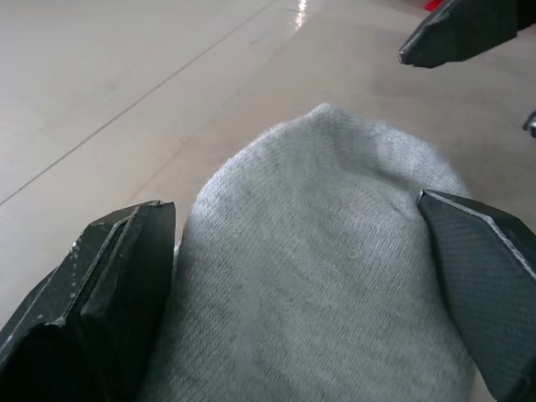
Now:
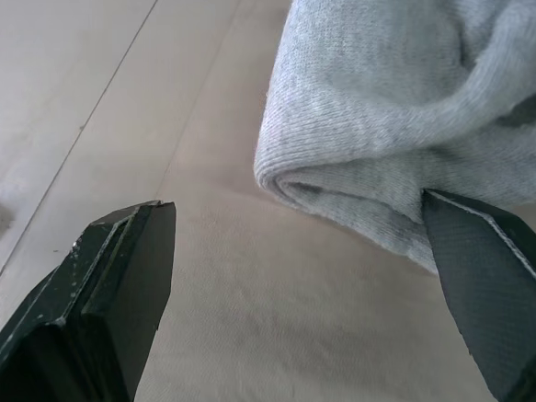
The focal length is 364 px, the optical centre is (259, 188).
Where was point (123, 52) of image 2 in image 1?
[14, 192]
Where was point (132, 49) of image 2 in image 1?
[27, 190]
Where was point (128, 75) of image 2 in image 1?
[0, 221]
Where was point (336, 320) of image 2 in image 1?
out of view
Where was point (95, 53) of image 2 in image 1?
out of view
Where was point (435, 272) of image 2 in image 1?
moved
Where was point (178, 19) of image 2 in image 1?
[96, 168]
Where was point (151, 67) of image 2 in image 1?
[32, 217]
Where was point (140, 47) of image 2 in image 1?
[36, 190]
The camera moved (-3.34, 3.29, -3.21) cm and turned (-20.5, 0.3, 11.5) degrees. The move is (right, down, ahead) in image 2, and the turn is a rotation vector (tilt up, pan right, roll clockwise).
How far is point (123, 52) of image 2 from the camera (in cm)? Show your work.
Same point in image 1: (14, 192)
Lens distortion: small
Corrected for the turn = (14, 192) rotated by (20.5, -0.3, -11.5) degrees = (-5, 110)
Parallax in x = -5 − 123 = -128 px
Pixels from centre = -5 − 259 = -264 px
Depth = (focal length × move right − pixels from centre × move ahead) / parallax = (364 × (-3.34) − (-264) × (-3.21)) / (-128) = (-1215.76 − 847.44) / (-128) = -2063.2 / (-128) = 16.1 cm
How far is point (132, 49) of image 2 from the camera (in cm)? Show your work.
Same point in image 1: (27, 190)
Lens distortion: small
Corrected for the turn = (27, 190) rotated by (20.5, -0.3, -11.5) degrees = (7, 105)
Parallax in x = 7 − 132 = -125 px
Pixels from centre = 7 − 259 = -252 px
Depth = (focal length × move right − pixels from centre × move ahead) / parallax = (364 × (-3.34) − (-252) × (-3.21)) / (-125) = (-1215.76 − 808.92) / (-125) = -2024.68 / (-125) = 16.2 cm
